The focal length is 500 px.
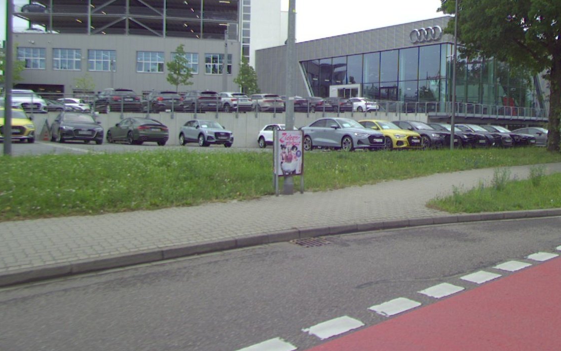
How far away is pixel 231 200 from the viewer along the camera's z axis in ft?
30.1

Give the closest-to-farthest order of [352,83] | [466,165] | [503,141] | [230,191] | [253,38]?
[230,191] → [466,165] → [503,141] → [352,83] → [253,38]

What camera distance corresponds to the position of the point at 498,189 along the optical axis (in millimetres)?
10707

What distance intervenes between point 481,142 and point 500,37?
4.92 meters

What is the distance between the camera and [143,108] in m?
30.2

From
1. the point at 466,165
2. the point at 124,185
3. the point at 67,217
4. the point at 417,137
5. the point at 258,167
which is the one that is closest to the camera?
the point at 67,217

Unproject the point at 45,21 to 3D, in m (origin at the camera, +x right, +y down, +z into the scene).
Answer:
(-36.33, -23.11, 79.44)

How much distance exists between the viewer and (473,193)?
33.4 ft

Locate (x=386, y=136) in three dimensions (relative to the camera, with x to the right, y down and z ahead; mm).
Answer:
(4343, -1554, 20089)

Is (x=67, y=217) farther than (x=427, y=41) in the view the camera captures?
No

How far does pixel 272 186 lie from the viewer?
34.4 feet

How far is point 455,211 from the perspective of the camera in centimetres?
869

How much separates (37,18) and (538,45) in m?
77.5

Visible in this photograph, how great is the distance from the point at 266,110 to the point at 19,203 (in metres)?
27.6

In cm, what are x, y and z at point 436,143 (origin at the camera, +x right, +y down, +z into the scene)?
(706, -138, 2209)

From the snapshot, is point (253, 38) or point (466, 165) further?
point (253, 38)

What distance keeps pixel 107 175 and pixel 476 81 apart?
69691mm

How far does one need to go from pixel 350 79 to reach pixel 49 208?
212 ft

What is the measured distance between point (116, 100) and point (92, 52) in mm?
50668

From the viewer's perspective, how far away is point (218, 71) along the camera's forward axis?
245 feet

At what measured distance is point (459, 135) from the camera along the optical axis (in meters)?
24.1

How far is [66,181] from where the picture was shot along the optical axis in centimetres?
882

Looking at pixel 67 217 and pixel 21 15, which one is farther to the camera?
pixel 21 15
